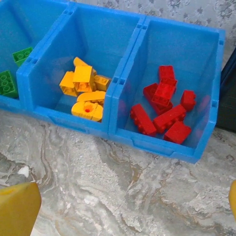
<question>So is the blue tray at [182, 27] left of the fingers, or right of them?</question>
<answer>Right.</answer>
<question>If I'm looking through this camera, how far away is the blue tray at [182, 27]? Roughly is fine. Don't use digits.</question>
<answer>Fourteen inches.</answer>
